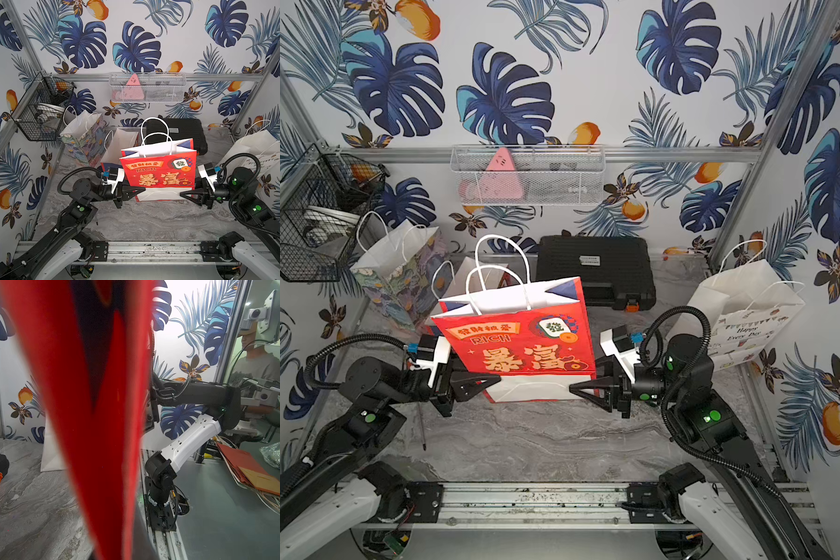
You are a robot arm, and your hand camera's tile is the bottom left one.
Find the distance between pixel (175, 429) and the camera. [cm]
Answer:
81 centimeters or so.
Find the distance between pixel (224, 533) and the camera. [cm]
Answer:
49 centimeters or so.
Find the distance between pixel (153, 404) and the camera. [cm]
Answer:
30 centimeters or so.
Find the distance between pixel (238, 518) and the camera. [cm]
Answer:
55 centimeters or so.
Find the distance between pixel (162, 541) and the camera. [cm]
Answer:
43 centimeters or so.
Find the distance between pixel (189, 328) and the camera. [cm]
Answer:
66 centimeters or so.
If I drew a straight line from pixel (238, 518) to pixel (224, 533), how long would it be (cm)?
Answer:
The distance is about 9 centimeters.
